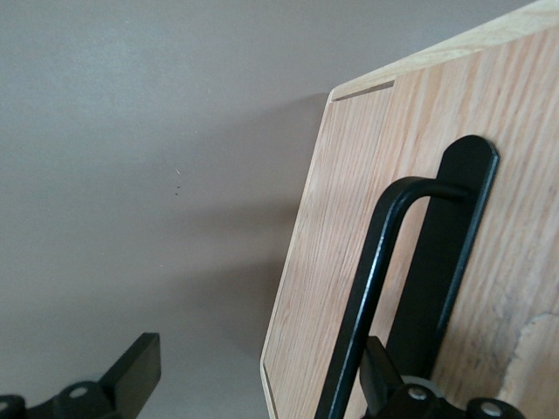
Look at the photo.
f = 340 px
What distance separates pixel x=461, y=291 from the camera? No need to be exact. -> 140 millimetres
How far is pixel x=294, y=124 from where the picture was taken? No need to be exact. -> 369 millimetres
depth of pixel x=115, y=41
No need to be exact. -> 314 millimetres
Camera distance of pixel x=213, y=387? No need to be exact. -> 415 millimetres
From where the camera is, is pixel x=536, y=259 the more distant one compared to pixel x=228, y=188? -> No
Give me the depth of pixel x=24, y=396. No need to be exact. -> 363 millimetres
